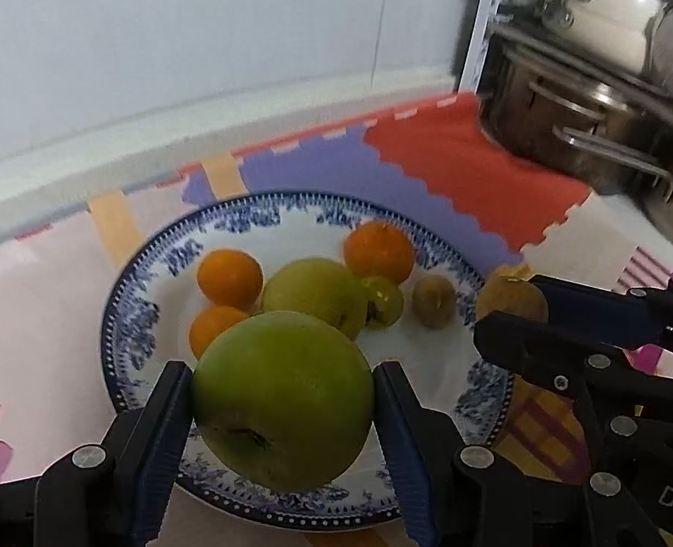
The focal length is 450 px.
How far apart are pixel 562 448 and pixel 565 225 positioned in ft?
0.718

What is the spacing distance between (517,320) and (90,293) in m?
0.222

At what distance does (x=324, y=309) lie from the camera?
203mm

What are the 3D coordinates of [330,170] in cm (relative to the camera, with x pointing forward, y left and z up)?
(34.8, 0.4, 8.0)

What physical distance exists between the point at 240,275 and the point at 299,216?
0.082 meters

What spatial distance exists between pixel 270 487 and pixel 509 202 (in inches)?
13.21

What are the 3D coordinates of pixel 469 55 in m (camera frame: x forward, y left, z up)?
(0.429, -0.148, 0.230)

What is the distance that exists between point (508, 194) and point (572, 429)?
0.740 ft

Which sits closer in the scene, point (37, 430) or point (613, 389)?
point (613, 389)

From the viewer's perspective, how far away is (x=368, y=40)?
14.54 inches

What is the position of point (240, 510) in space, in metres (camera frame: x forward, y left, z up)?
(0.155, 0.035, -0.093)

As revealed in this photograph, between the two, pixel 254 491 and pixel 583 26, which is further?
pixel 583 26

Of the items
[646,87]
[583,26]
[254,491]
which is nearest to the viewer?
[254,491]

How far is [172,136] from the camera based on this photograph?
0.946ft

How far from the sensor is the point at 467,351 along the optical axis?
0.779 feet

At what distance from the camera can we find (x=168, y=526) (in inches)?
6.11

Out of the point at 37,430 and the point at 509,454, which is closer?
the point at 37,430

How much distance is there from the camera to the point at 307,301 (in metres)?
0.202

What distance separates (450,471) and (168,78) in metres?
0.290

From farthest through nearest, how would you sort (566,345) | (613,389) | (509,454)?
1. (509,454)
2. (566,345)
3. (613,389)

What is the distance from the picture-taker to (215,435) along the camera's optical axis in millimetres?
101

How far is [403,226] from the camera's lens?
301 millimetres

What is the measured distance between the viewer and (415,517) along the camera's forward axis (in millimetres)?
74
